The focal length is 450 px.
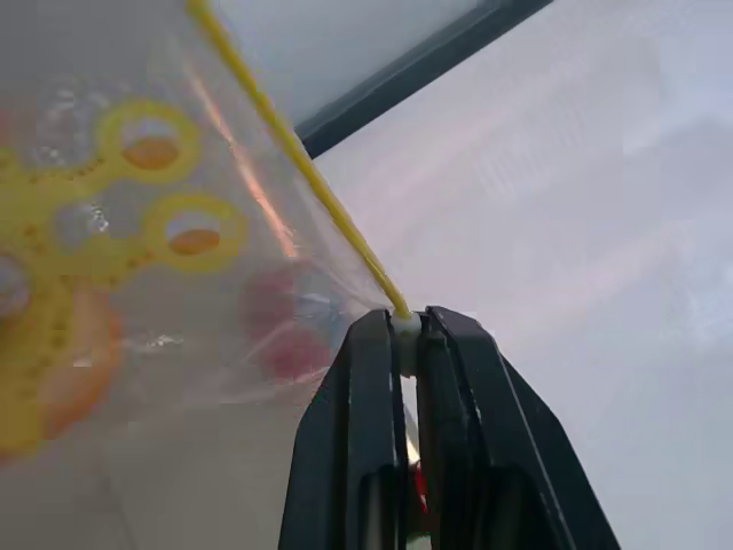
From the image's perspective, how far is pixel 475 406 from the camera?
0.064 m

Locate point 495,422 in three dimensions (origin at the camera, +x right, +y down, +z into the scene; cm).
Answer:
(1.9, 2.0, 6.2)

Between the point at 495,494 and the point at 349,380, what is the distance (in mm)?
27

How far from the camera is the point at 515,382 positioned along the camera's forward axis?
6.8 cm

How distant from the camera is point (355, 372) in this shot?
0.239ft

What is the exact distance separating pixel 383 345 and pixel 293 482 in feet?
0.081

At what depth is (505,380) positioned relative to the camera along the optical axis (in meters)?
0.068

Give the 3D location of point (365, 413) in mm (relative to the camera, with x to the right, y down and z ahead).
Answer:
(1, 21, 68)

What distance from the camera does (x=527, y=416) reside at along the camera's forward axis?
0.063 meters

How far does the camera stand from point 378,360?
0.237 feet

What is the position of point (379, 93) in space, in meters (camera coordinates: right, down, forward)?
(0.034, -0.303, 0.746)

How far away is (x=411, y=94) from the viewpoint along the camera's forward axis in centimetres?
73.5

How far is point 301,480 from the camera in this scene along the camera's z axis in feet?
0.206

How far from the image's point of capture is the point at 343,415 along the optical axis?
0.070 meters

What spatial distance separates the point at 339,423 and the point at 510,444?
0.081 ft

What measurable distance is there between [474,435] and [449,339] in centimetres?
2.2
